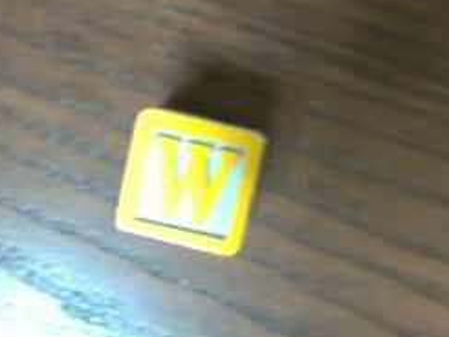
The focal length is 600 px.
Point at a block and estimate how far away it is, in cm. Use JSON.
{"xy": [195, 156], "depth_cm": 14.0}
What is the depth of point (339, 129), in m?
0.165
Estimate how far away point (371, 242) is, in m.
0.168
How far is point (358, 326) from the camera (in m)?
0.171
